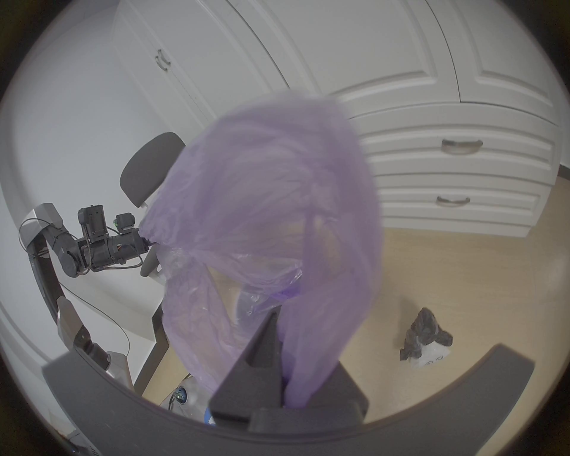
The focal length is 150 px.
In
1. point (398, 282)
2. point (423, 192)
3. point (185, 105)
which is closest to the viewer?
point (423, 192)

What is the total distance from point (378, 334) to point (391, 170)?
1.553 feet

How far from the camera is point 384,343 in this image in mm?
321

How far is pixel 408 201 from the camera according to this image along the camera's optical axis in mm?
420

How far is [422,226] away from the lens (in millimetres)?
456

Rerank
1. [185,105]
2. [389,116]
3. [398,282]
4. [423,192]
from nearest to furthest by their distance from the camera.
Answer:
[389,116]
[423,192]
[398,282]
[185,105]

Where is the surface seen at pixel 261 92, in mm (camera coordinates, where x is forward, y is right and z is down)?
(365, -70, -406)

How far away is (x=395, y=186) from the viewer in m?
0.404

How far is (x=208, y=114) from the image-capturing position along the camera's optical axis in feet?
1.668

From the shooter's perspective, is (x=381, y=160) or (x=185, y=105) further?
(x=185, y=105)

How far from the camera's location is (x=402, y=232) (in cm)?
51.3

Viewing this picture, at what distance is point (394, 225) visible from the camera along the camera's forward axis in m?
0.529

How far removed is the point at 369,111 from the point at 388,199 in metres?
0.291

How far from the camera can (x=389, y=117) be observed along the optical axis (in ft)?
0.881

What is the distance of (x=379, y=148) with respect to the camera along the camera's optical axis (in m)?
0.342

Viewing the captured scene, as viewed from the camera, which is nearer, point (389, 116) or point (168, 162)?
point (389, 116)

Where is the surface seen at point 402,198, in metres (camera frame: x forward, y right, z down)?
(0.419, 0.381, -0.099)

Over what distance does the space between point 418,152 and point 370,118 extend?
0.498ft

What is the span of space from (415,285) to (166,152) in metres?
1.111

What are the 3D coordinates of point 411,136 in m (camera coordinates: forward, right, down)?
(0.271, 0.306, -0.224)

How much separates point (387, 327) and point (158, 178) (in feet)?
3.478

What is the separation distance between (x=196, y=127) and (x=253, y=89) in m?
0.415
